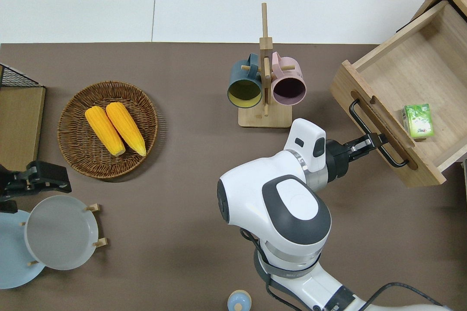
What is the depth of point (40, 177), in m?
0.429
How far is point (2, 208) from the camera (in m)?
0.484
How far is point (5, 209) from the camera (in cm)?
48.9
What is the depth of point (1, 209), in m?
0.482
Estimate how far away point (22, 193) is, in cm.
44.1
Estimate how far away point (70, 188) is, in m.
0.516
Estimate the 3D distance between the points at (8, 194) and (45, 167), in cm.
5.7
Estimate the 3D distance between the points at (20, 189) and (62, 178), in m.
0.053
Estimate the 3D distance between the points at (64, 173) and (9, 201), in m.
0.122
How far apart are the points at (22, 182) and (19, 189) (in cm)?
2.1
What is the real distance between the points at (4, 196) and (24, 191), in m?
0.022
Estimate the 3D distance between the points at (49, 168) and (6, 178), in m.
0.051
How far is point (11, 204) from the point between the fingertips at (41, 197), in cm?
4.4
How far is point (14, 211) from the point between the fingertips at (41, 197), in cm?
4.4
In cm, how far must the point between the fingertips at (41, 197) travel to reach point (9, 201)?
4.5
